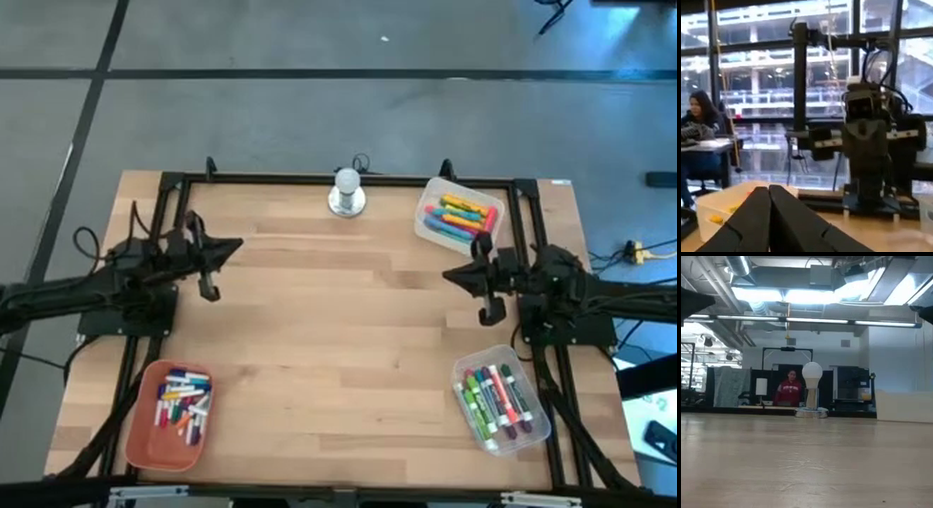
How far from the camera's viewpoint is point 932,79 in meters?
2.913

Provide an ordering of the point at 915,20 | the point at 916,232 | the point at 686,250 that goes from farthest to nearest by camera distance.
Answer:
the point at 915,20
the point at 916,232
the point at 686,250

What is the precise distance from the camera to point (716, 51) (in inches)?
118.62

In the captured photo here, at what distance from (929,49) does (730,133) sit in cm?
181.0

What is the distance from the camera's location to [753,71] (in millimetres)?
3026

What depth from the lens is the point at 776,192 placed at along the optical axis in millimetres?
96

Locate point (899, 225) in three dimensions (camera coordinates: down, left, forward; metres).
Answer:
(0.216, -0.193, 0.707)

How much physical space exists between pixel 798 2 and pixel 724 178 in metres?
1.718

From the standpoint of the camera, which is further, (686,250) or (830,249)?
(686,250)

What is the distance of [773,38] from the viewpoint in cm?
297.4

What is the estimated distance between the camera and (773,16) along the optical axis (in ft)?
9.664

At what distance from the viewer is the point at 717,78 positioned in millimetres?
3065

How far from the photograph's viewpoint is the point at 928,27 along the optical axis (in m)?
2.865

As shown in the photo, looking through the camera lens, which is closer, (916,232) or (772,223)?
(772,223)

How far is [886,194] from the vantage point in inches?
31.76

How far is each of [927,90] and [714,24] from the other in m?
2.016

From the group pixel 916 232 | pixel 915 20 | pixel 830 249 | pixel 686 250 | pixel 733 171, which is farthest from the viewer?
pixel 915 20

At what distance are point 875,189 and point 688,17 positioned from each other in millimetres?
2920

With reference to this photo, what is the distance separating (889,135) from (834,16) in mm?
2469

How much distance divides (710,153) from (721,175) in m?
0.330

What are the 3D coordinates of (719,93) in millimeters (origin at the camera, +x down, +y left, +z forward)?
(-328, 892, 3071)

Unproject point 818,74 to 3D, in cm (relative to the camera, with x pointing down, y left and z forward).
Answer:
(-44.7, -8.6, 284.7)

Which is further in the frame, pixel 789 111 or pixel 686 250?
pixel 789 111
